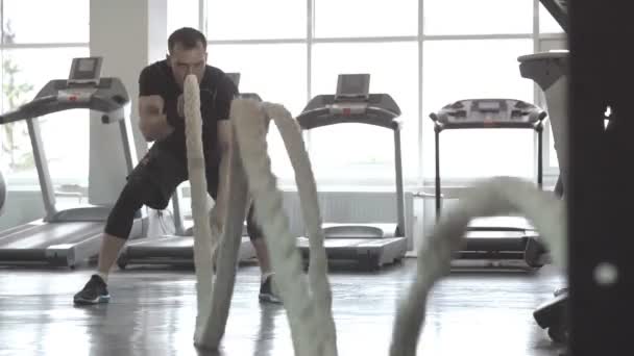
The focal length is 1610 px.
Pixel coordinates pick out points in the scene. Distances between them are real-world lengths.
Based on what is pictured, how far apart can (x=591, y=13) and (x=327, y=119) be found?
1121cm

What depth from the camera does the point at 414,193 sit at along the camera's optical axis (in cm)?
1402

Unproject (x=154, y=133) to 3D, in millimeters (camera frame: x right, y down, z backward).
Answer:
(-667, -182, -6605)

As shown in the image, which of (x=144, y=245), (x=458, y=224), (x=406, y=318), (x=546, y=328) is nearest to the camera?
(x=458, y=224)

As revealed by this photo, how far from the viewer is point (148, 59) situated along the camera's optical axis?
13.9 metres

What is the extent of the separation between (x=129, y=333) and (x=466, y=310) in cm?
186

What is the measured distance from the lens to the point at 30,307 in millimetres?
7085

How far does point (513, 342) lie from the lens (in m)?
5.29

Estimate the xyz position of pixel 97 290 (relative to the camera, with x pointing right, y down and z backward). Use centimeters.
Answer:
(-96, 50, -705)

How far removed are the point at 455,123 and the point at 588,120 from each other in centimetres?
1079

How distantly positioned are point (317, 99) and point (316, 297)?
385 inches

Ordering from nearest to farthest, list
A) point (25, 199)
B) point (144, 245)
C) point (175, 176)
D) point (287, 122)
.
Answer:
point (287, 122), point (175, 176), point (144, 245), point (25, 199)

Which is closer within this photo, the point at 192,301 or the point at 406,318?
the point at 406,318

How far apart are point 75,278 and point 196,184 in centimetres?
544

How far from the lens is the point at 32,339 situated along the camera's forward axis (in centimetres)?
537

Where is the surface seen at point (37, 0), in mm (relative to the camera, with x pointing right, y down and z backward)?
(-3093, -1964, -17732)

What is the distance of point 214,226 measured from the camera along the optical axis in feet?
18.8

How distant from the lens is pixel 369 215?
15156 millimetres

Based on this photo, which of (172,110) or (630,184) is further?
(172,110)

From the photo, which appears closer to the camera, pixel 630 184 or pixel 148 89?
pixel 630 184

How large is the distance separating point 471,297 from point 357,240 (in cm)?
387

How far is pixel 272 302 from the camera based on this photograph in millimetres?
7135

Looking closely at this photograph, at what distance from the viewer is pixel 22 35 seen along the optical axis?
17.7 meters
